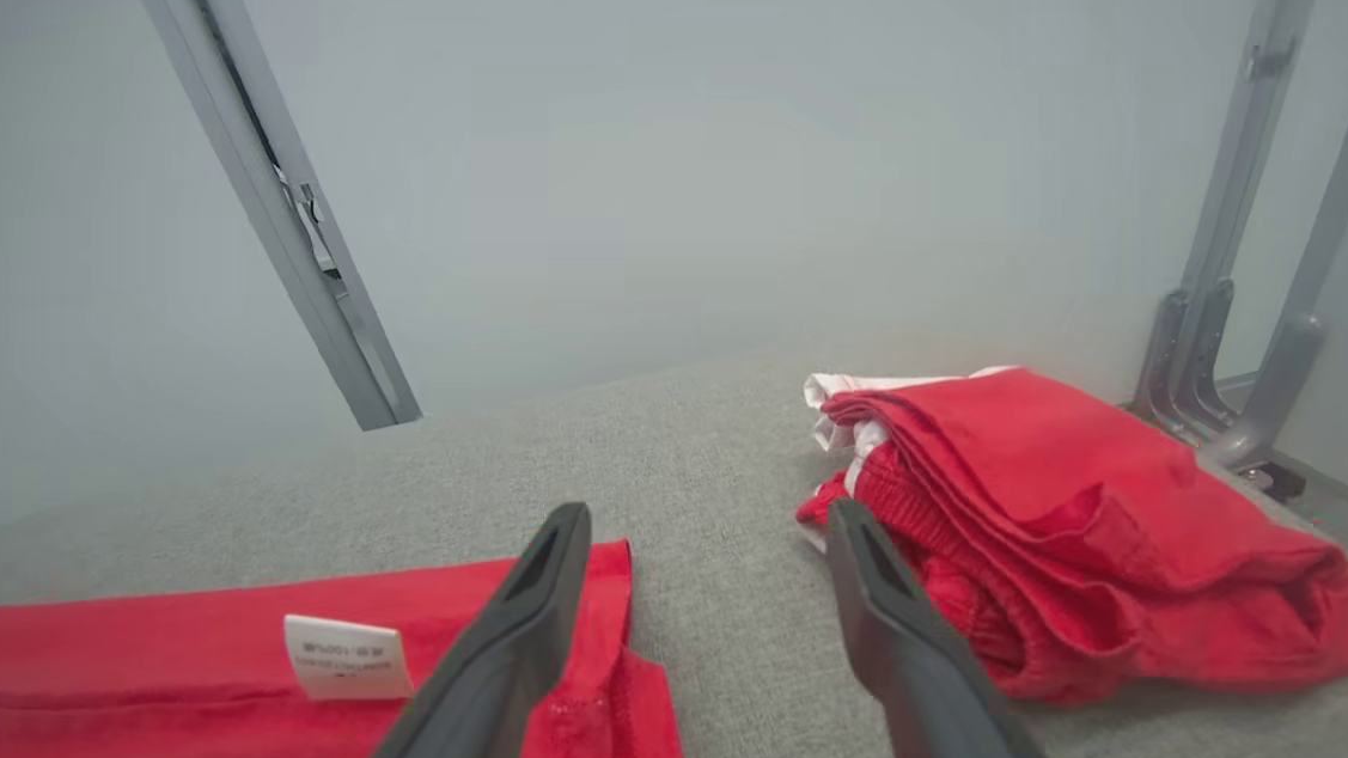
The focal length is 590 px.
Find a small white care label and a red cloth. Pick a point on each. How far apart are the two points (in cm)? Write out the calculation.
Small white care label: pixel (347, 655), depth ≈ 13.5 cm
Red cloth: pixel (1108, 569), depth ≈ 14.7 cm
Gap in the image plane ≈ 18.5 cm
Depth gap = 14.7 - 13.5 = 1.2 cm
Total distance = sqrt(gap in the image plane^2 + depth gap^2) = sqrt(18.5^2 + 1.2^2) = 18.5 cm
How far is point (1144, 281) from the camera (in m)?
0.726
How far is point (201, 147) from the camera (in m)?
0.526
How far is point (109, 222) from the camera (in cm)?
54.2
